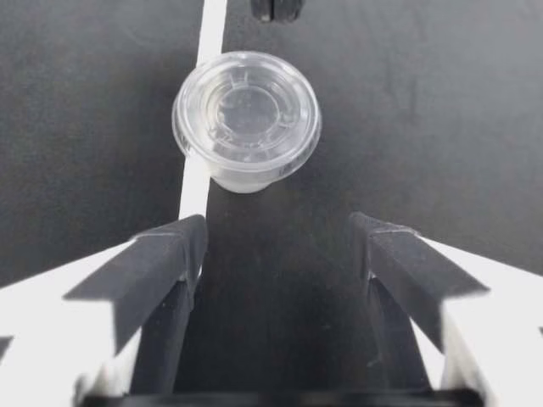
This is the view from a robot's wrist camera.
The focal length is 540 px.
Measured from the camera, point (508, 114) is 8 inches away.
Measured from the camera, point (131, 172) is 7 inches away.
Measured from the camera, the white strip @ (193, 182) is 7 inches away.
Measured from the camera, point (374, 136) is 8 inches away.
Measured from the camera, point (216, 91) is 6 inches away.
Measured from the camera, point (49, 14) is 8 inches away.
